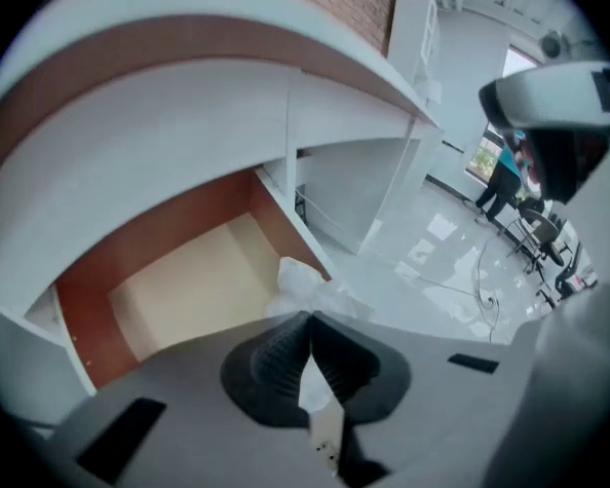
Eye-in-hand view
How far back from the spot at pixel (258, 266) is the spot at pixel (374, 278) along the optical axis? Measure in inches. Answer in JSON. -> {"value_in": 24.5}
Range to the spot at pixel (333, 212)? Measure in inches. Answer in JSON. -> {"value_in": 34.3}
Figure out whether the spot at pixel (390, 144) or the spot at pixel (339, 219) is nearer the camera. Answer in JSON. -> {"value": "spot at pixel (390, 144)"}
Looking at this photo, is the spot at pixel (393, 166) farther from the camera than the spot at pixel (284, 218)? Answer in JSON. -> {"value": true}
